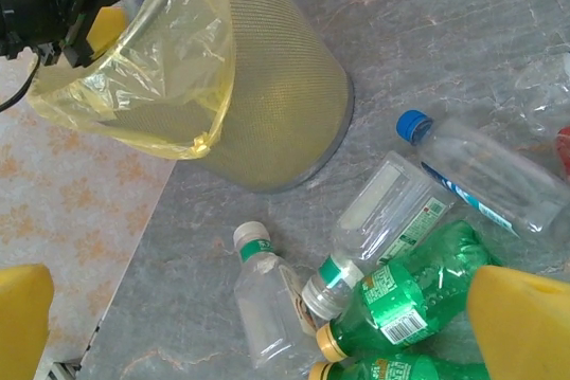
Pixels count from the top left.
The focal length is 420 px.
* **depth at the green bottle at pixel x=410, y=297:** 30.8 centimeters
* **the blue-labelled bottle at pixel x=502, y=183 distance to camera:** 31.0 centimeters
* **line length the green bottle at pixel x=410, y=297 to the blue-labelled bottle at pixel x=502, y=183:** 11.1 centimeters
